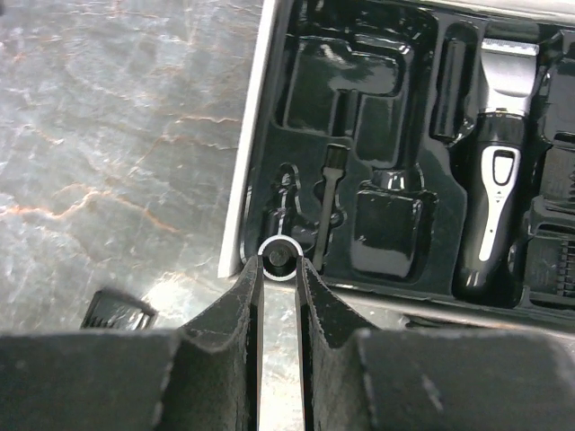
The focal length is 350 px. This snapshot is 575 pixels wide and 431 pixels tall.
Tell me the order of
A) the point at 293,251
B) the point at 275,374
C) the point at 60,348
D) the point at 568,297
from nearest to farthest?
the point at 60,348 → the point at 293,251 → the point at 568,297 → the point at 275,374

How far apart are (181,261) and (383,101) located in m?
0.202

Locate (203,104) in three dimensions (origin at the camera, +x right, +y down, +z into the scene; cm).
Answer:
(-6.7, -9.1, 28.6)

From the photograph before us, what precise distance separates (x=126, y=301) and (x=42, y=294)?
0.241 ft

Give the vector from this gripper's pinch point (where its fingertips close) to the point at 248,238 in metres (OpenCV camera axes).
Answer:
(-0.022, -0.006, 0.079)

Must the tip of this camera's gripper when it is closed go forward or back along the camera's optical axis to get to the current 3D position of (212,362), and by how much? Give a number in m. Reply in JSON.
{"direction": "back", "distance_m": 0.096}

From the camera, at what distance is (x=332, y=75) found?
10.84 inches

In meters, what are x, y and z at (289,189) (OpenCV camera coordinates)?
(0.003, -0.017, 0.230)

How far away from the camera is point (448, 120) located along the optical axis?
0.231 meters

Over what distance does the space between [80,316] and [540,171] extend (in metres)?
0.359

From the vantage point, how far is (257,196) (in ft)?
0.749

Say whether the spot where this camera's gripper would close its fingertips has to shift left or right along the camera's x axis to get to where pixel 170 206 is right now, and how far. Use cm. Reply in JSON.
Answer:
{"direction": "left", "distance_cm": 9.2}

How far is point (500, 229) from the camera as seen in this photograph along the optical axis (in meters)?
0.230

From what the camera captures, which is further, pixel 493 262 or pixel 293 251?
pixel 493 262

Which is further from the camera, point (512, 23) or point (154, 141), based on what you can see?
point (154, 141)

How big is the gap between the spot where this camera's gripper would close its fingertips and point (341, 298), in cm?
8.1

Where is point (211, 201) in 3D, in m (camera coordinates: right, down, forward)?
(-0.060, -0.012, 0.284)

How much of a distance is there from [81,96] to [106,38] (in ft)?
0.174

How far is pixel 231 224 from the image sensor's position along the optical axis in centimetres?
22.2

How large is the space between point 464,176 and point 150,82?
25.2 centimetres

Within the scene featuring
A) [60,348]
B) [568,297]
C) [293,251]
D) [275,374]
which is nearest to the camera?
[60,348]

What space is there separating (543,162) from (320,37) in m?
0.183

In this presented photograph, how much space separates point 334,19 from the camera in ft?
0.837

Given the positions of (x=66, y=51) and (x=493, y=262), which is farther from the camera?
(x=66, y=51)

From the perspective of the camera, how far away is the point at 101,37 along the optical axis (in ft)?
0.952

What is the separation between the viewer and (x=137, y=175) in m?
0.286

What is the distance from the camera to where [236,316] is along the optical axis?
3.40 inches
